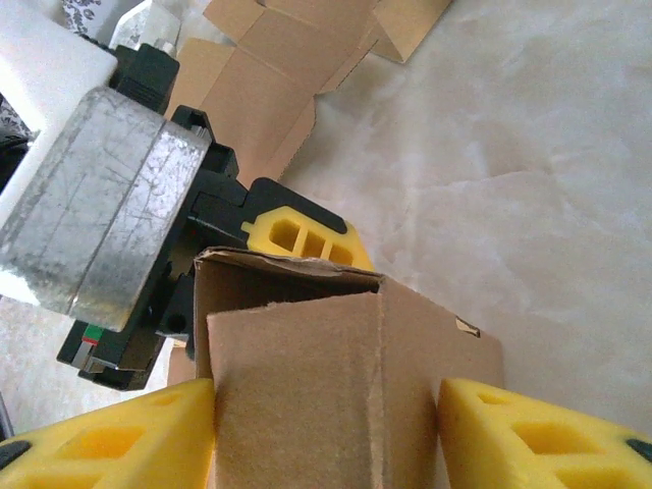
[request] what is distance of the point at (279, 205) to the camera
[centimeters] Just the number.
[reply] 14.3
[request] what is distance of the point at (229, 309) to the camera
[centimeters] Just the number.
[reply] 10.5
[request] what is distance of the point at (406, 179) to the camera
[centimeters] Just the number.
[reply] 25.6
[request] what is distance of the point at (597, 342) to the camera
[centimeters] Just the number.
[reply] 17.7
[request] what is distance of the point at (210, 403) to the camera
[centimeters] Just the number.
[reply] 8.9
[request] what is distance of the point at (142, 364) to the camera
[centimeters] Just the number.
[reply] 13.3
